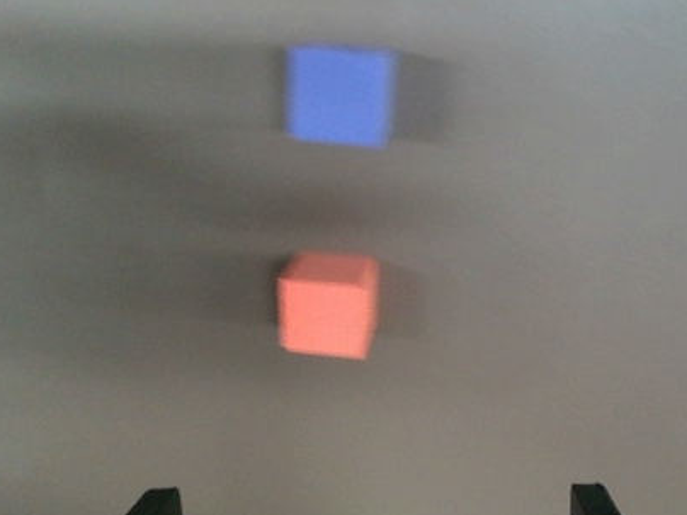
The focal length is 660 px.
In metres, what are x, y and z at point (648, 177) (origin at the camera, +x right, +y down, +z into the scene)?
(0.228, -0.060, 0.469)

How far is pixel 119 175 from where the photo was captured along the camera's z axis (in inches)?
21.94

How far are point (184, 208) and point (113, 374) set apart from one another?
190 millimetres

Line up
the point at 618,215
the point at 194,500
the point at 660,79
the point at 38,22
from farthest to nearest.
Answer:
the point at 194,500
the point at 38,22
the point at 618,215
the point at 660,79

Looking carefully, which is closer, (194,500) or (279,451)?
(279,451)

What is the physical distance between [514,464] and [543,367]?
0.107m

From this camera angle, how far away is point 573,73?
0.453m

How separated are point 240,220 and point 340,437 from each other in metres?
0.225

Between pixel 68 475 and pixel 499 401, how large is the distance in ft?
1.456

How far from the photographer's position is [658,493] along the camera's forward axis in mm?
573

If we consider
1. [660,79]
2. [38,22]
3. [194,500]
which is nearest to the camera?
[660,79]

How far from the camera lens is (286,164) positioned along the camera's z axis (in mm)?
524

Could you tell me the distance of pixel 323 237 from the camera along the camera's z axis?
54.2 centimetres

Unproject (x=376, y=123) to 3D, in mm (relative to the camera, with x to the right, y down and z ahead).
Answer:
(23, -89, 437)

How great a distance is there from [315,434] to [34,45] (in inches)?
15.70

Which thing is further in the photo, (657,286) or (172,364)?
(172,364)

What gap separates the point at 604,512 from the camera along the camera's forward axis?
12.6cm

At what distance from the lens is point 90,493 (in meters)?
0.705

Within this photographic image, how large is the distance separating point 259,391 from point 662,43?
44.2 centimetres

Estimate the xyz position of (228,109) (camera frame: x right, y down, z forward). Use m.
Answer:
(-0.086, -0.113, 0.517)

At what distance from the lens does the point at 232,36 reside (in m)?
0.495

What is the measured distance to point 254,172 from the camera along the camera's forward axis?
1.746 ft

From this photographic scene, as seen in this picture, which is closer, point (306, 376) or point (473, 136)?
point (473, 136)
